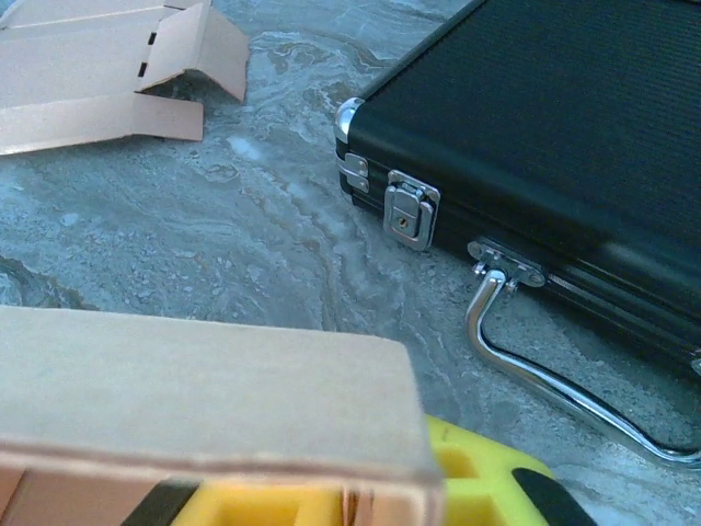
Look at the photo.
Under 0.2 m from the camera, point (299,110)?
no

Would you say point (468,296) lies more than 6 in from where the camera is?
yes

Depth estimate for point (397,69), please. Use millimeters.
Close to 215 mm.

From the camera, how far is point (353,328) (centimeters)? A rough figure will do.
About 20 cm from the camera.

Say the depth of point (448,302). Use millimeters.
Around 210 mm.

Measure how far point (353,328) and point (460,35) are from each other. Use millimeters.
Around 168 mm, point to point.

